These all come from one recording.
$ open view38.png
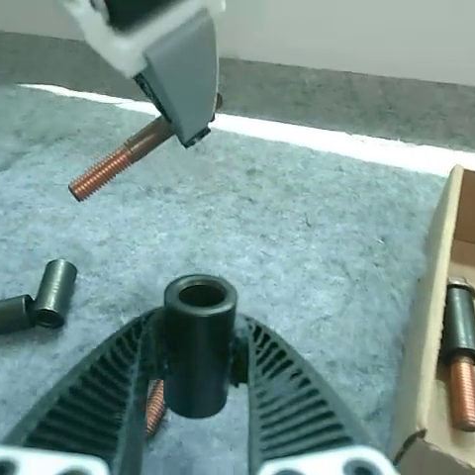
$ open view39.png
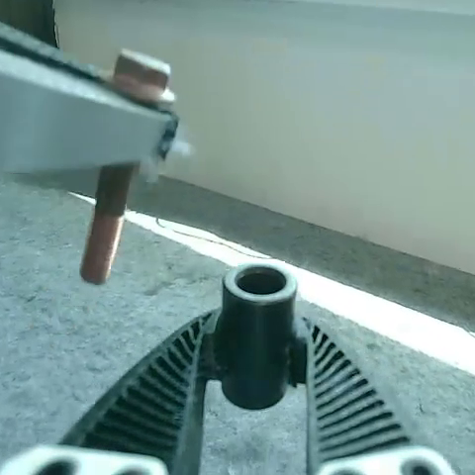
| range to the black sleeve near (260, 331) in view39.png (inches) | 4 |
